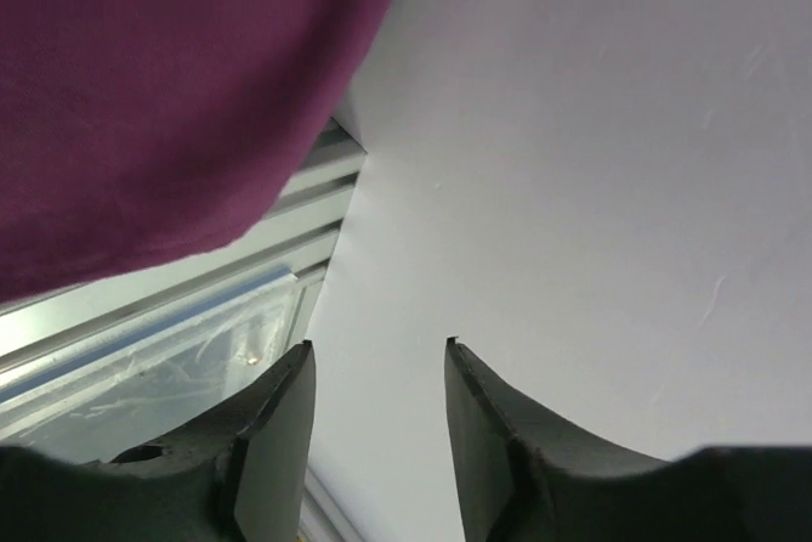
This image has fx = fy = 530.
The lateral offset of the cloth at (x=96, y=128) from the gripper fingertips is 7.1 cm left.
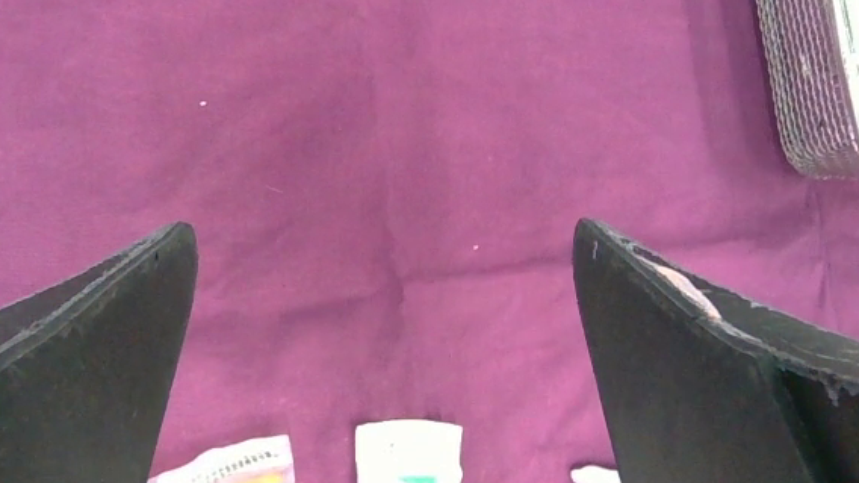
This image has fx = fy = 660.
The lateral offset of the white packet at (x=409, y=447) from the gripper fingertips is 1.3 cm right.
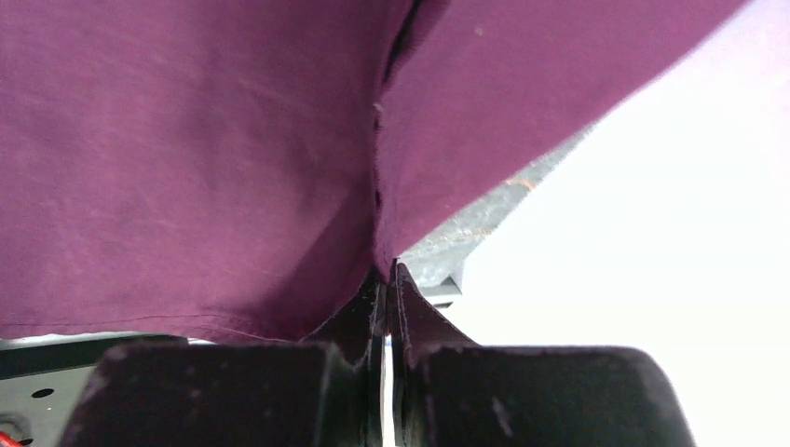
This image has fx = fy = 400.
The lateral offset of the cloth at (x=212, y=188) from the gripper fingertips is 5.4 cm left.
